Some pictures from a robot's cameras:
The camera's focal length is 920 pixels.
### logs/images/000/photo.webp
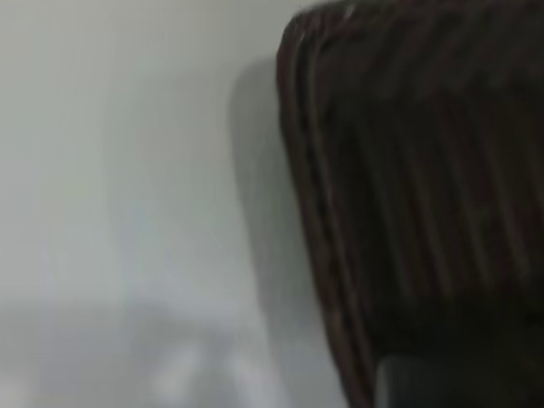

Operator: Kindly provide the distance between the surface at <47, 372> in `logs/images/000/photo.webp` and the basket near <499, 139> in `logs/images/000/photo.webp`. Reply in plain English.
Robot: Going straight from the surface at <47, 372> in `logs/images/000/photo.webp` to the basket near <499, 139> in `logs/images/000/photo.webp` covers 25.7 centimeters.
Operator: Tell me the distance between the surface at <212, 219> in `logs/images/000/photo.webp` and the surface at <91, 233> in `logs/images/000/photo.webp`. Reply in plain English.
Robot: The actual distance between the surface at <212, 219> in `logs/images/000/photo.webp` and the surface at <91, 233> in `logs/images/000/photo.webp` is close to 6.1 centimeters.
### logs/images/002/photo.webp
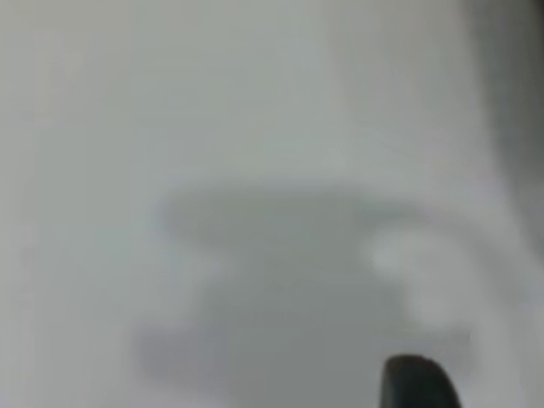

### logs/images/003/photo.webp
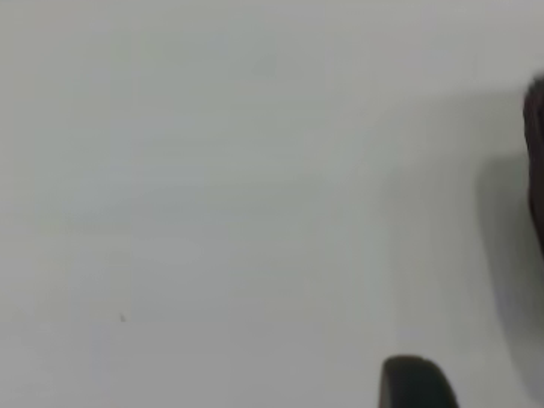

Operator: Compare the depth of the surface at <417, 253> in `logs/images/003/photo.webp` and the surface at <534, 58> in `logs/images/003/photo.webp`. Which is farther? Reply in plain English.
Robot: Of the surface at <417, 253> in `logs/images/003/photo.webp` and the surface at <534, 58> in `logs/images/003/photo.webp`, the one sitting further away is the surface at <534, 58> in `logs/images/003/photo.webp`.
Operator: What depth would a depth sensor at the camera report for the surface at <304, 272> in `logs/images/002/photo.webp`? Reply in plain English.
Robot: The photo places the surface at <304, 272> in `logs/images/002/photo.webp` at a depth of 45.8 centimeters.
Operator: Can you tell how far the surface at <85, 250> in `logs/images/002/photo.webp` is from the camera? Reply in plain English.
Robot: Seen from the camera, the surface at <85, 250> in `logs/images/002/photo.webp` lies at a depth of 46.3 centimeters.
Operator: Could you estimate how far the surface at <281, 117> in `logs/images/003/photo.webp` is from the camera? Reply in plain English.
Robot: The surface at <281, 117> in `logs/images/003/photo.webp` appears at a camera distance of 67.5 centimeters.
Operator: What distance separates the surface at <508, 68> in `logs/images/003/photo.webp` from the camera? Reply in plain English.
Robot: Measured from the camera, the surface at <508, 68> in `logs/images/003/photo.webp` is 70.1 centimeters away.
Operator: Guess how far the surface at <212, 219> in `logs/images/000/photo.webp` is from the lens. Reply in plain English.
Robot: Relative to the camera, the surface at <212, 219> in `logs/images/000/photo.webp` sits at a depth of 46.7 centimeters.
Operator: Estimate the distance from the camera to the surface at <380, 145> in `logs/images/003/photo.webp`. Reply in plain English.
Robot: Relative to the camera, the surface at <380, 145> in `logs/images/003/photo.webp` sits at a depth of 66.2 centimeters.
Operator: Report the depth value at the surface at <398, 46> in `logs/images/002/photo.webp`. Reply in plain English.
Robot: The camera sees the surface at <398, 46> in `logs/images/002/photo.webp` at a depth of 45.8 centimeters.
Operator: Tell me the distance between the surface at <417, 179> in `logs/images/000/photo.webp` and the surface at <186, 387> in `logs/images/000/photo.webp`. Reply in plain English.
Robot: The vector from the surface at <417, 179> in `logs/images/000/photo.webp` to the surface at <186, 387> in `logs/images/000/photo.webp` has a length of 15.7 centimeters.
